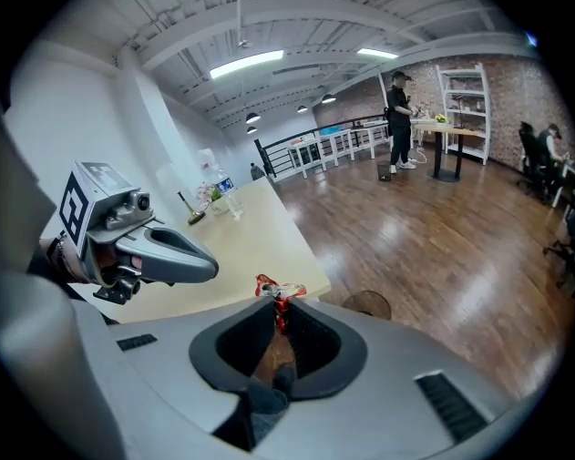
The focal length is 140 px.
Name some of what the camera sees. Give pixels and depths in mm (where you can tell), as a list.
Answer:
- bin (364,304): 743 mm
- crumpled red wrapper (281,291)

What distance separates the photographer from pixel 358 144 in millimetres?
3521

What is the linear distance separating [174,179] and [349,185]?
221.4cm

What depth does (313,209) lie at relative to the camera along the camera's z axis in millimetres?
1842

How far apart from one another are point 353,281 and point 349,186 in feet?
5.301

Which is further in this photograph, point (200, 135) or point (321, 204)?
point (200, 135)

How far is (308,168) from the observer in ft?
11.765

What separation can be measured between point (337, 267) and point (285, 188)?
227.6cm

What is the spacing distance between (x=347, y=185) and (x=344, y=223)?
3.283ft

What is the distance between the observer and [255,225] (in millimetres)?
439

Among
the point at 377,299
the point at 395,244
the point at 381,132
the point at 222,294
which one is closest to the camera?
the point at 222,294

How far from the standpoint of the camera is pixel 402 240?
97.3 cm

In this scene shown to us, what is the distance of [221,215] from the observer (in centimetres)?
64.2

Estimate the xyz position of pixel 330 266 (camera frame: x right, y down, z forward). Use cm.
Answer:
(34.8, 29.7, 106.7)

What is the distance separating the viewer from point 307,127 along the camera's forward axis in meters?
5.162

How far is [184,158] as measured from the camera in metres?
1.222

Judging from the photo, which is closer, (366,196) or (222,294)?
(222,294)

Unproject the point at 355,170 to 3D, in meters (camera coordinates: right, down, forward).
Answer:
(1.353, -1.163, 2.415)
